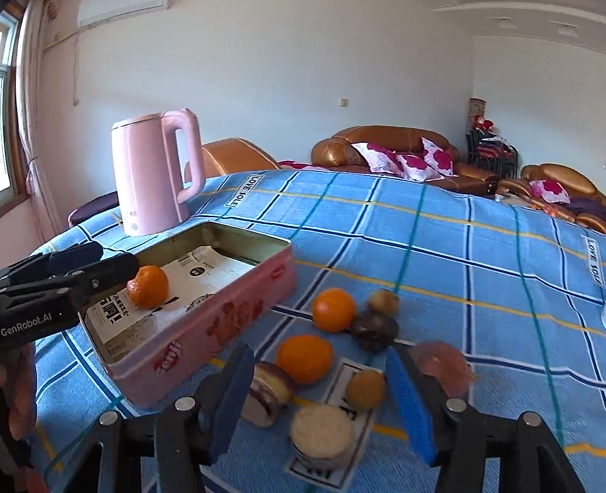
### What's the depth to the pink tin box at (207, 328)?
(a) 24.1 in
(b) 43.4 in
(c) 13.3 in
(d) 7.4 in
d

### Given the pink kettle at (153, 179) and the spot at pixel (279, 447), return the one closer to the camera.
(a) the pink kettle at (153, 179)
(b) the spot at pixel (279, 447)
b

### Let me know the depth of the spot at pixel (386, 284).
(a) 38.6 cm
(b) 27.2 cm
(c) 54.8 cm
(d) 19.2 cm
b

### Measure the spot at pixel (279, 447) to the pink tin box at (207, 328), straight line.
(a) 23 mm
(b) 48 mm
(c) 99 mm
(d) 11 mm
c

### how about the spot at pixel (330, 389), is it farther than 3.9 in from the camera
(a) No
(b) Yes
b

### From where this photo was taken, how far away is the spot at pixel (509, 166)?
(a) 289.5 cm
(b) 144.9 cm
a

